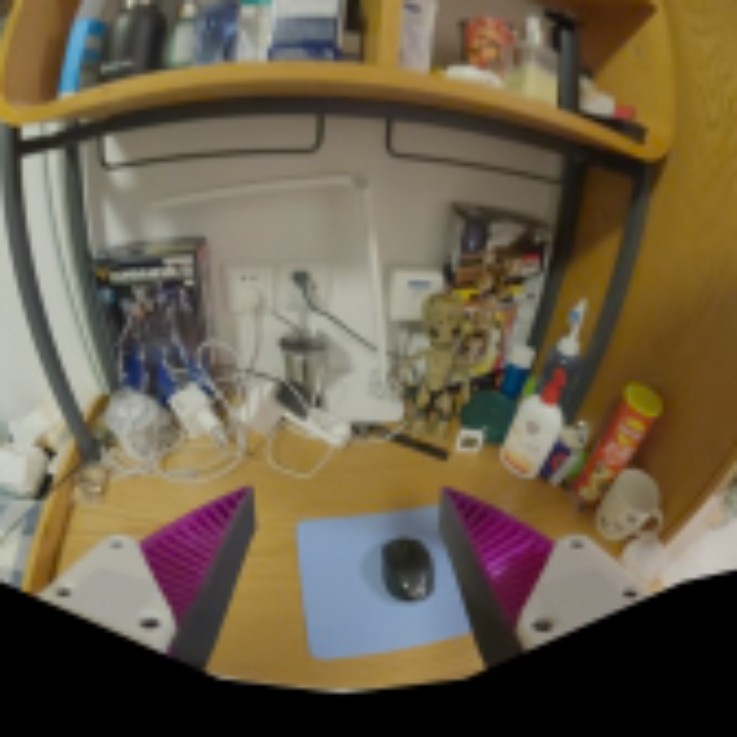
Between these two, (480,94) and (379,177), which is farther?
(379,177)

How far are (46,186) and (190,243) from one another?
31.4 centimetres

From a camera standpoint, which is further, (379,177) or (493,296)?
(493,296)

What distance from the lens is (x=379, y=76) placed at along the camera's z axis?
10.17 inches

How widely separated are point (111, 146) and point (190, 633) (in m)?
0.68

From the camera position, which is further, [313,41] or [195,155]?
[195,155]

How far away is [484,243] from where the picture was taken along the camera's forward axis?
60.1 centimetres

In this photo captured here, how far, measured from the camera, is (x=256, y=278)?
636mm

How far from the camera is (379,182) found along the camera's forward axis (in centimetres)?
58.2

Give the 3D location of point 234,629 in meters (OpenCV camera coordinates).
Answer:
(-0.155, 0.323, 0.365)

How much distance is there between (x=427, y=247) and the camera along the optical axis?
66.6 cm

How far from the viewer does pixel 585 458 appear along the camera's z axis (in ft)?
2.03

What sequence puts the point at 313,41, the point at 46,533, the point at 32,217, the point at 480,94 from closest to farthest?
the point at 313,41, the point at 480,94, the point at 46,533, the point at 32,217

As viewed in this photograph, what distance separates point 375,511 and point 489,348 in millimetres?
388

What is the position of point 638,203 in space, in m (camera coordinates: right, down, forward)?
(0.427, -0.244, 0.441)

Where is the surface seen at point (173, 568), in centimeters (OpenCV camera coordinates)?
(-5.4, 5.8, 8.8)

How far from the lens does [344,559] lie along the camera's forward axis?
1.544 feet

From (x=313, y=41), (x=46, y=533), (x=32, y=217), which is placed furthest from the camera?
(x=32, y=217)

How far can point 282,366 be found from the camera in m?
0.75

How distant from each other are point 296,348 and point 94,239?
42.9 cm

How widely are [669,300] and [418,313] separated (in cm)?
44.5

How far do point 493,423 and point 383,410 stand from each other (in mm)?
204

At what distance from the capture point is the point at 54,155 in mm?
394
